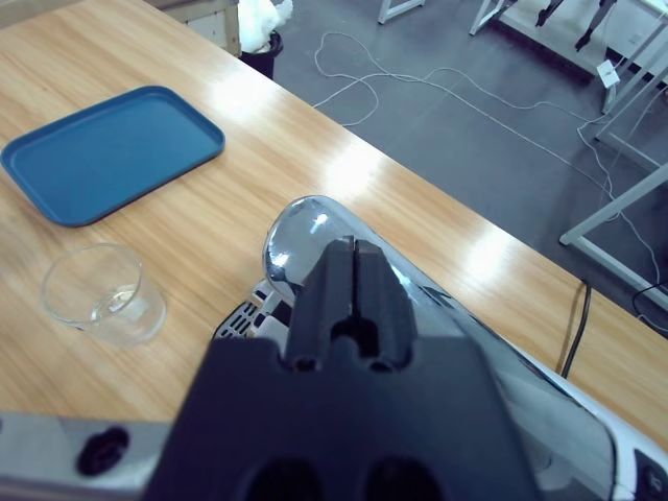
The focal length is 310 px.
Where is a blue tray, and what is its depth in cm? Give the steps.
Position in the image: (94, 161)
Opposite edges: (26, 194), (195, 110)
Apparent span = √((195 − 26)² + (194 − 110)²) = 189 px
Physical span ≈ 22.7 cm
Depth = focal length × physical span ÷ apparent span = 310 × 22.7 ÷ 189 = 37.2 cm
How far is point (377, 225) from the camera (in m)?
0.427
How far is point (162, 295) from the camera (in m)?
0.319
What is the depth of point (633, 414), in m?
0.379
